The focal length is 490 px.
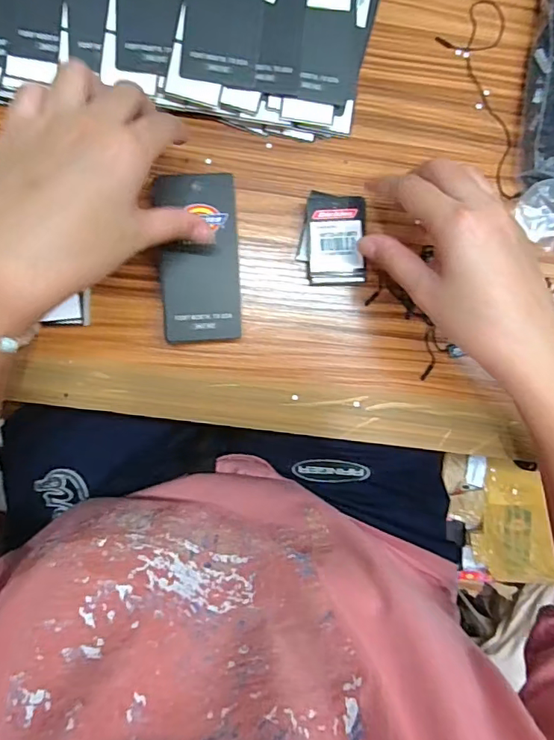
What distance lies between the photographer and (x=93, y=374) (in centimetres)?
33.3

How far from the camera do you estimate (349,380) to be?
34.3 cm

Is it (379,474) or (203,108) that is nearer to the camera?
(203,108)

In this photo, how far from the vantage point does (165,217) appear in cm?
25.3

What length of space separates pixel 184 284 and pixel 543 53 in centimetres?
29.3

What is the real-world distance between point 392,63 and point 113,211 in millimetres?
239

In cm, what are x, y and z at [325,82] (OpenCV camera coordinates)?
(3.2, -19.1, 30.9)

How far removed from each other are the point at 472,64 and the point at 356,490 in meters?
0.342

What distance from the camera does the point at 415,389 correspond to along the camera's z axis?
0.347 meters

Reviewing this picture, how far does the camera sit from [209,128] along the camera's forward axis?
32.3cm

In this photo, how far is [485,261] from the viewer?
0.790ft

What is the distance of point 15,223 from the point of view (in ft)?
0.654

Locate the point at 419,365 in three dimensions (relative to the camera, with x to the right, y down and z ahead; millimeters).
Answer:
(101, -4, 346)

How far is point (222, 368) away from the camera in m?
0.336

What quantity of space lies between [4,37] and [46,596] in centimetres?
31.7

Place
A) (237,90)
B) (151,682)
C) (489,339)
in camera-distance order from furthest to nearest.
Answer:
(237,90) > (489,339) > (151,682)

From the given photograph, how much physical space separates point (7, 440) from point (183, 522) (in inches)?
9.79

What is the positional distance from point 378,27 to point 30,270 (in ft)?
0.960

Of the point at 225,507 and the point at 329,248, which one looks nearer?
the point at 329,248

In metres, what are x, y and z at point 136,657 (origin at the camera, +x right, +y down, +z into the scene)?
(-0.059, 0.119, 0.215)

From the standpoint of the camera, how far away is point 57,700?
7.74 inches

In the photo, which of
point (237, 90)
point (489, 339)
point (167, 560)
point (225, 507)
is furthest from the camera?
point (225, 507)

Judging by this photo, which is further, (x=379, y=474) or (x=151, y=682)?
(x=379, y=474)
